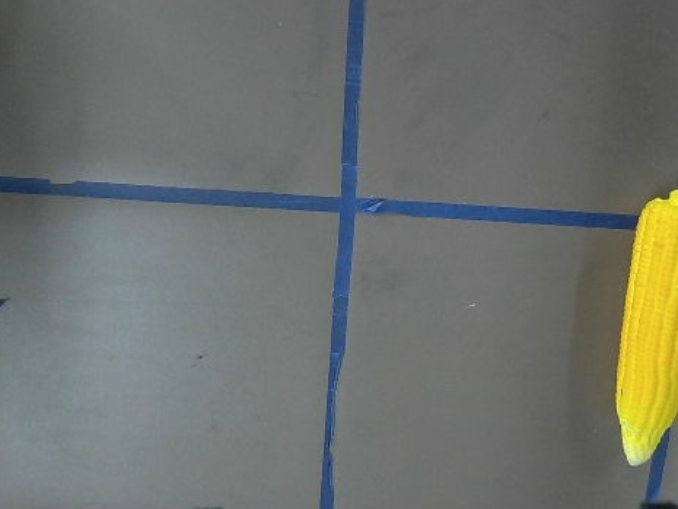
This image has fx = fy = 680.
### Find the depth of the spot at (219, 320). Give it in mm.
459 mm.

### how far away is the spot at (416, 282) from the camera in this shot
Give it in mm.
453 mm.

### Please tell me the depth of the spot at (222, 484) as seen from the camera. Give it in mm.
481 mm.

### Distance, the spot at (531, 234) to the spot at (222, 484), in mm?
278 mm.

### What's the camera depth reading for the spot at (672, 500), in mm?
481 mm.

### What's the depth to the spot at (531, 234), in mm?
446 mm.

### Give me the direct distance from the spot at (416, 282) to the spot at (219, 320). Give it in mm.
135 mm.

